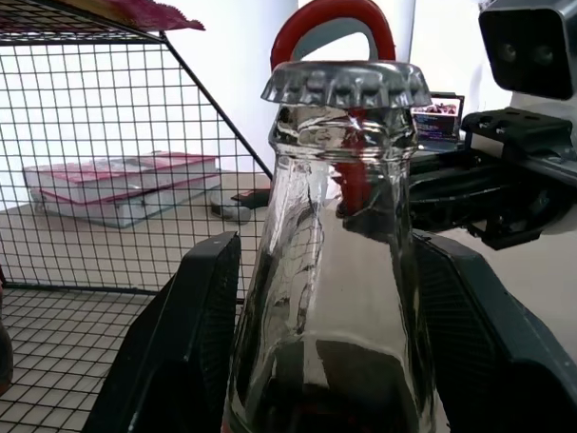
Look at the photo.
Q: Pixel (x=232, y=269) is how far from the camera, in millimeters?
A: About 86 millimeters from the camera.
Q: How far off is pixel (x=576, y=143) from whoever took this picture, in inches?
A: Roughly 6.2 inches from the viewpoint.
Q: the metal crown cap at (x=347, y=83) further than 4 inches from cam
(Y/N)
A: N
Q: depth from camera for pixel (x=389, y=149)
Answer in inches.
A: It's about 2.9 inches away.
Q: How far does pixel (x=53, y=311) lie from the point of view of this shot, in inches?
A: 11.3 inches or so.
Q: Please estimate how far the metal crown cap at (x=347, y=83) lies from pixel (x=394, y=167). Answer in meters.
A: Around 0.019 meters.
